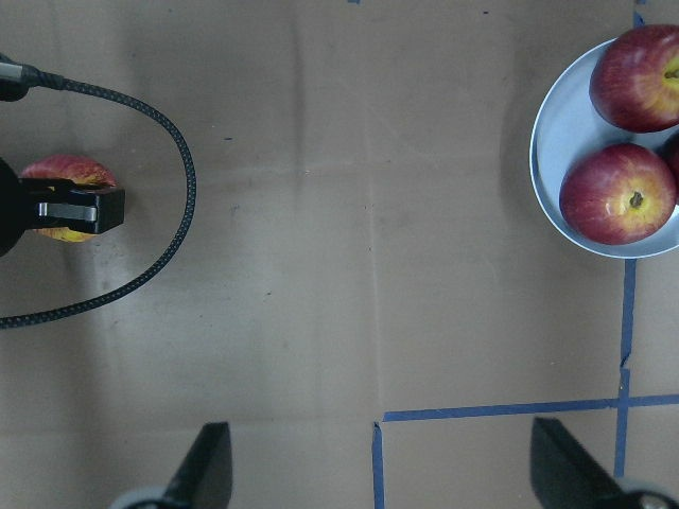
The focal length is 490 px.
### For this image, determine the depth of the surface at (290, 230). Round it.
Around 44 centimetres

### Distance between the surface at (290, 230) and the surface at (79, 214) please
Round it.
Around 17 centimetres

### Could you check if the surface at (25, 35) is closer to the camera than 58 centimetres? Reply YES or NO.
YES

